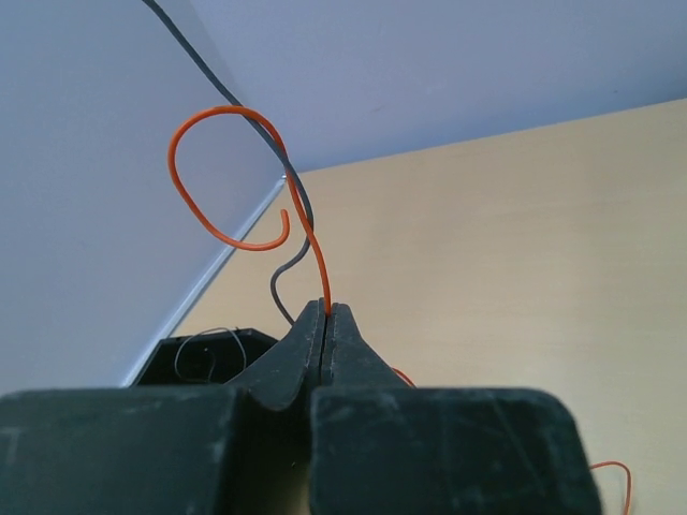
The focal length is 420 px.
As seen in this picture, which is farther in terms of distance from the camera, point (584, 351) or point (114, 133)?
point (114, 133)

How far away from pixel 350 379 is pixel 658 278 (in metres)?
0.397

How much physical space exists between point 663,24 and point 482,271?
0.388 meters

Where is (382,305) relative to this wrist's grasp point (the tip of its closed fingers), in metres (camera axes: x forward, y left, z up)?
(0.342, -0.048, -0.032)

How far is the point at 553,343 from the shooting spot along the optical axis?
0.365 metres

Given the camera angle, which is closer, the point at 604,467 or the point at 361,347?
the point at 361,347

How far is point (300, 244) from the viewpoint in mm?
672

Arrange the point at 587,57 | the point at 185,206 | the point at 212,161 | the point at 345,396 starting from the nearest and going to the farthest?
the point at 345,396
the point at 587,57
the point at 185,206
the point at 212,161

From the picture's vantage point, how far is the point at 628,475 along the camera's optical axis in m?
0.275

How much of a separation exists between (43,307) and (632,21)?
825 millimetres

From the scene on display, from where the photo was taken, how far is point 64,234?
0.553 metres

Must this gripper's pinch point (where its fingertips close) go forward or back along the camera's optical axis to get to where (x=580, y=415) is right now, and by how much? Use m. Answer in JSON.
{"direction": "forward", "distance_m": 0.164}

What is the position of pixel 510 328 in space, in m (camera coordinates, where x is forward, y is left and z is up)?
(0.395, -0.154, -0.062)

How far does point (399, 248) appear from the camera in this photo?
1.823 feet

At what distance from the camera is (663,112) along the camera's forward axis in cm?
52.7

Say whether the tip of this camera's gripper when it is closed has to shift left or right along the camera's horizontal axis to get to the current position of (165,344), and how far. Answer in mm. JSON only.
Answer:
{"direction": "left", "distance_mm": 203}

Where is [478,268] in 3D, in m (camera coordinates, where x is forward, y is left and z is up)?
(0.468, -0.147, -0.006)

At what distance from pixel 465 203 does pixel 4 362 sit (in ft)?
1.988

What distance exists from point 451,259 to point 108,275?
18.84 inches

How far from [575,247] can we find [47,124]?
654 millimetres

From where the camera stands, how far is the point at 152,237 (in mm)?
660

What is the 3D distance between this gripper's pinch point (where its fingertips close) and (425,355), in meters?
0.287

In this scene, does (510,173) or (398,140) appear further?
(398,140)

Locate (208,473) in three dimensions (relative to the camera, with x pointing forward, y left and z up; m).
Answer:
(0.032, 0.010, -0.016)

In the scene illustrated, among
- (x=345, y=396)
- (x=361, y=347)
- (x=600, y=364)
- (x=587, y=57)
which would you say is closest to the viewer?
(x=345, y=396)

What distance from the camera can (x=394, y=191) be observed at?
2.180 feet

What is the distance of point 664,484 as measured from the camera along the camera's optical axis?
264 millimetres
